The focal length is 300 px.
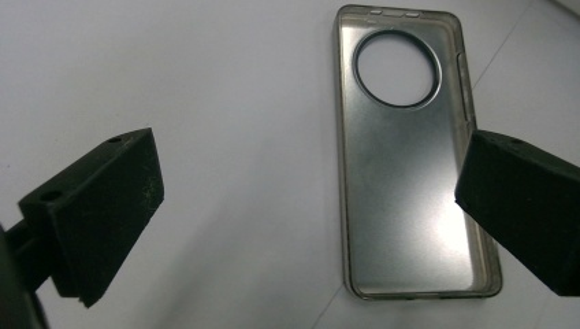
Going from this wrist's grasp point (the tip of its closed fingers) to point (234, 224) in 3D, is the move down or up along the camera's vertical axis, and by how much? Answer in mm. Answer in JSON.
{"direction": "down", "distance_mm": 35}

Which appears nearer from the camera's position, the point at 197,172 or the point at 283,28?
the point at 197,172

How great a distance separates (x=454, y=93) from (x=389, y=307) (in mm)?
133

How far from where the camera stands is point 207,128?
0.533ft

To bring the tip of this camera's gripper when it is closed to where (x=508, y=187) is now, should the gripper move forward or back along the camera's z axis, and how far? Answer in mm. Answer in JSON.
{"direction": "back", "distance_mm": 36}

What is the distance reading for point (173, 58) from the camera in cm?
17.2

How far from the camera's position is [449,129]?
17.7 centimetres

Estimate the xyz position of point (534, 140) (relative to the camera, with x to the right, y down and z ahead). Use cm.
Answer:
(15.0, -1.5, 18.1)

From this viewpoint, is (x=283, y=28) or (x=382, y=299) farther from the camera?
(x=283, y=28)

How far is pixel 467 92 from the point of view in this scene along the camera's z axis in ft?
0.607

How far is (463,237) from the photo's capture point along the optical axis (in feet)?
0.525

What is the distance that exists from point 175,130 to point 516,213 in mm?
149

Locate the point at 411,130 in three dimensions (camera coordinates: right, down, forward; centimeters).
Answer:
(7.1, -2.0, 17.4)

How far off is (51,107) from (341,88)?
0.159m

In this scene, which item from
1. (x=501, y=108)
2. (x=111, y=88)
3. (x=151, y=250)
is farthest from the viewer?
(x=501, y=108)

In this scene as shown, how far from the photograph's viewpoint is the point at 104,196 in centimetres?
6.3

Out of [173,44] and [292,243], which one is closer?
[292,243]

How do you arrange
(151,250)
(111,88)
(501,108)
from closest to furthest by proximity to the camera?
(151,250) → (111,88) → (501,108)

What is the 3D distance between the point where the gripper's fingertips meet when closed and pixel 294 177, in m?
0.053

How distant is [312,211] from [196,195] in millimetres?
61

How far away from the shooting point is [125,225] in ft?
0.230

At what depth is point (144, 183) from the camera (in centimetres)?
7.9

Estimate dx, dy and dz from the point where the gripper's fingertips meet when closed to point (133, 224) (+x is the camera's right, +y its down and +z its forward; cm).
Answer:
(-4.4, 1.9, -3.4)

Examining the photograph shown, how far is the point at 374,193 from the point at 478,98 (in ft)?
0.315

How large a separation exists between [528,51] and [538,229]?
0.195 m

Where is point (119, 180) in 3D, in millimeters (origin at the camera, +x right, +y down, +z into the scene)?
(-39, 4, 68)

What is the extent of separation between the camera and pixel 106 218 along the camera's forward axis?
63mm
